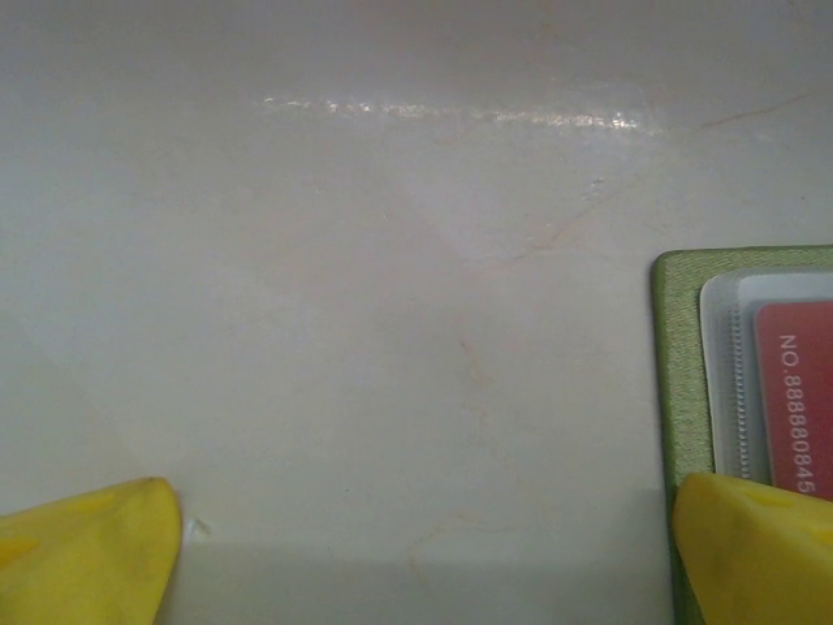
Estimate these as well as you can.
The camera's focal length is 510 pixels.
Exercise: find the lateral displacement from the fingertips to the green wallet at [681, 274]. Tell me briefly. Answer: Close to 50 millimeters right.
In this wrist-cam shot, is the red credit card at [794, 331] on the left or the right side of the fingers? Tell me briefly. Answer: Looks like right.
What's the image-vertical offset of the red credit card at [794, 331] from the gripper's line in the wrist camera? Answer in a sentence. Answer: Moving 30 millimeters up aligns it.
How far must I push the gripper forward so the fingertips line up with the green wallet at [681, 274]? Tell me briefly. Answer: Something like 24 millimeters.
Give the vertical distance between the gripper's pointing direction and the green wallet at [681, 274] in the hand-mounted camera view. Answer in a sentence. Answer: Go 36 millimeters up.
